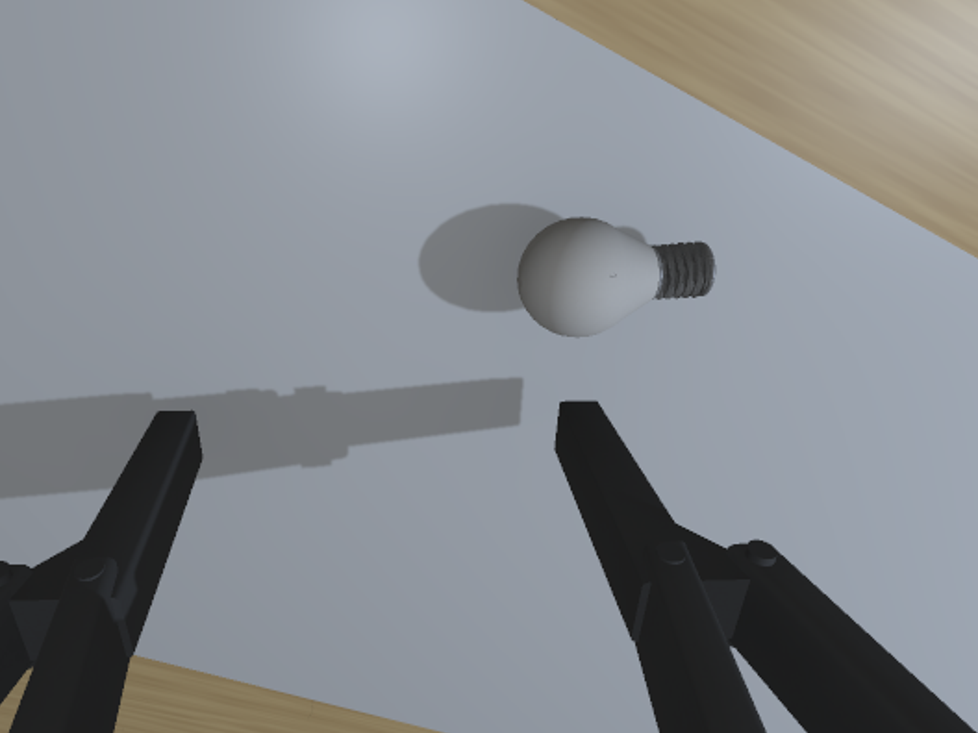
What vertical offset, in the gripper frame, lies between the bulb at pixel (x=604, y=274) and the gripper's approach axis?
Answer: 4.3cm up
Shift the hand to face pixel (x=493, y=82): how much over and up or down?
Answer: 2.4cm to the right and 7.5cm up
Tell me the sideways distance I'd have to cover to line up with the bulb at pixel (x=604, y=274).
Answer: 4.4cm to the right
